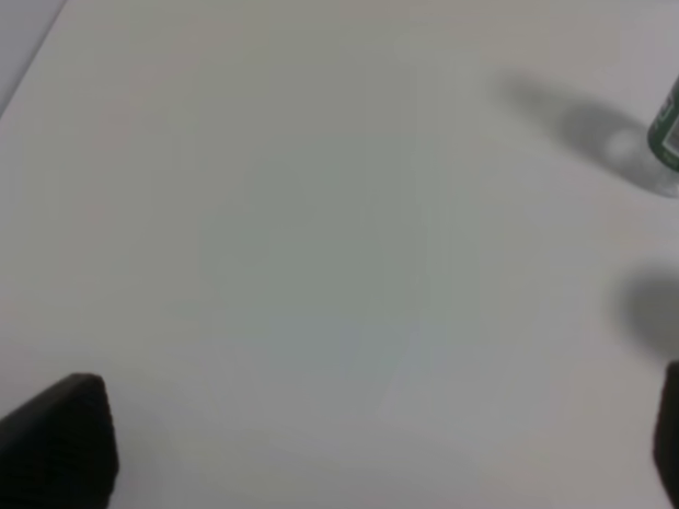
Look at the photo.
the surface at (153, 146) distance from lens (cm):
45.7
further back: the surface at (578, 359) or the surface at (475, 42):
surface at (475, 42)
the surface at (432, 333) z distance from camera (cm):
37.1
depth to the surface at (468, 323) (cm):
37.7
the surface at (131, 285) camera distance (cm):
38.2
d(the surface at (432, 333), the surface at (578, 359)) (cm):
8.0
the surface at (578, 434) range from camera (cm):
33.7
